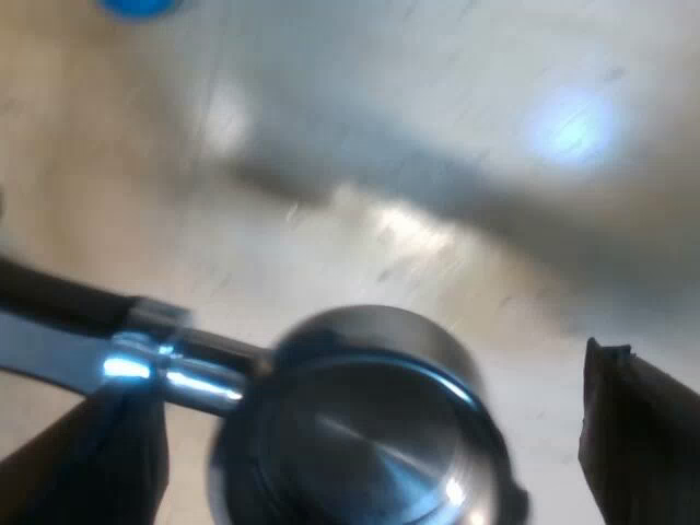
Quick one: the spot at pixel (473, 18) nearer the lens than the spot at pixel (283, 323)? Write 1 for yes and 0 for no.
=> 1
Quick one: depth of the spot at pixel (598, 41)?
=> 21.3 centimeters
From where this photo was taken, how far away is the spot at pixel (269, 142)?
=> 26.7 centimeters
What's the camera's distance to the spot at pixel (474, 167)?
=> 23.8 centimeters
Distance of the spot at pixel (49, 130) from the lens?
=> 30.9 centimeters
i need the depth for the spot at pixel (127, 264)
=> 31.0 centimeters
